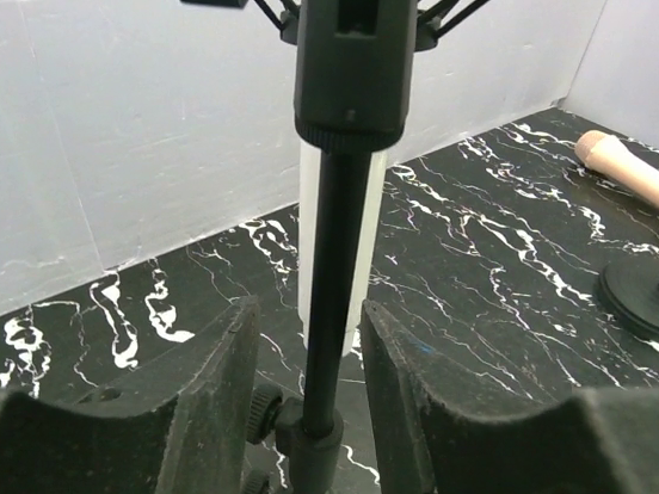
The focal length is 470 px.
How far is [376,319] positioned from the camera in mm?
121

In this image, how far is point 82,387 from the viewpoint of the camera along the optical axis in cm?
34.3

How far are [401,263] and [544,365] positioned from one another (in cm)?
15.9

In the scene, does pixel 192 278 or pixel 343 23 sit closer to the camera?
pixel 343 23

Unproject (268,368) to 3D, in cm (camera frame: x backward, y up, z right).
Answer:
(-36.9, -9.6, -4.9)

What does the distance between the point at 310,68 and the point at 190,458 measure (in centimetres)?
6.3

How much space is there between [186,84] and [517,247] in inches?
14.51

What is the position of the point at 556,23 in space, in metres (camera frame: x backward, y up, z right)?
(-0.684, 0.324, 0.329)

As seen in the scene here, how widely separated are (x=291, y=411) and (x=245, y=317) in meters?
0.061

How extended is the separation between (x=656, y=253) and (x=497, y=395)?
1.800ft

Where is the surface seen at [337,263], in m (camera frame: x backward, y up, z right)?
(-0.108, -0.004, 0.002)

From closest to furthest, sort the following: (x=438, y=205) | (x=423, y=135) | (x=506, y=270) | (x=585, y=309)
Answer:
1. (x=585, y=309)
2. (x=506, y=270)
3. (x=438, y=205)
4. (x=423, y=135)

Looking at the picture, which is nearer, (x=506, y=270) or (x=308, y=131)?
(x=308, y=131)

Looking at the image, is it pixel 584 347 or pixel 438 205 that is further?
pixel 438 205

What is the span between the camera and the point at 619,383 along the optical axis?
1.250 feet

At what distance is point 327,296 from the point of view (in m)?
0.116

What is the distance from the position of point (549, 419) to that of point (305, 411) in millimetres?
121

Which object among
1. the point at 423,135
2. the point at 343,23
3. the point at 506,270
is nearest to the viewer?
the point at 343,23

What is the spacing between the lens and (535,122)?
2.452 ft

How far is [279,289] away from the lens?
0.435m

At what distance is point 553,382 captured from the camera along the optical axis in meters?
0.378

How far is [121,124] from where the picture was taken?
0.374m

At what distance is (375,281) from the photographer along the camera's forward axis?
17.76 inches
